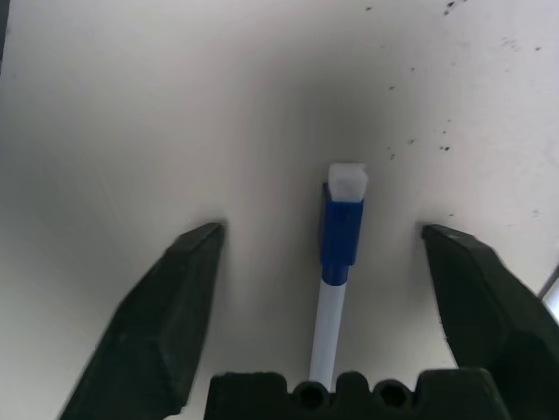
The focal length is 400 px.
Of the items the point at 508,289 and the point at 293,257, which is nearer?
the point at 508,289

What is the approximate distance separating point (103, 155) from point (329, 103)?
70 mm

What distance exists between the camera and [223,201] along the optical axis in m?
0.129

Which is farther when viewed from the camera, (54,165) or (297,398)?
(54,165)

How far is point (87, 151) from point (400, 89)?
0.094 meters

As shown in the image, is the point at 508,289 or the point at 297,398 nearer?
the point at 297,398

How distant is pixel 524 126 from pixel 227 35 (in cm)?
8.9

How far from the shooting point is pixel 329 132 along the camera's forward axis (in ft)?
0.383

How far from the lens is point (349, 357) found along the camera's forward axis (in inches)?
6.78

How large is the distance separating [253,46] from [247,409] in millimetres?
85

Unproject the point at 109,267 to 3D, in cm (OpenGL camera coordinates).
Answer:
(-6.2, -2.1, -14.4)

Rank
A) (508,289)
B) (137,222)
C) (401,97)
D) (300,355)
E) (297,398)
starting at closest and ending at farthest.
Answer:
(297,398)
(508,289)
(401,97)
(137,222)
(300,355)

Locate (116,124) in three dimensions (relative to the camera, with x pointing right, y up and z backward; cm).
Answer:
(-4.8, 2.5, -11.5)

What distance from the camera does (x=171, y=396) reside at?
85mm

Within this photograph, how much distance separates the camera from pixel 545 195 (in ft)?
0.421

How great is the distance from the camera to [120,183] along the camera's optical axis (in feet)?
0.413

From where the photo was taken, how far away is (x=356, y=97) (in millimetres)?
111

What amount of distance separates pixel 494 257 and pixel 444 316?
0.079ft

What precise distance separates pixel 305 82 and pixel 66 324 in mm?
134

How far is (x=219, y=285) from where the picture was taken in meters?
0.149

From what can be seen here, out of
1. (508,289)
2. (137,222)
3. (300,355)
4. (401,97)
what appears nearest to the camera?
(508,289)

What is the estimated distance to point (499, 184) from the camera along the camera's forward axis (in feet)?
0.413

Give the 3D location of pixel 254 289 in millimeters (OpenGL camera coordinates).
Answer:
(-9, -30, -150)
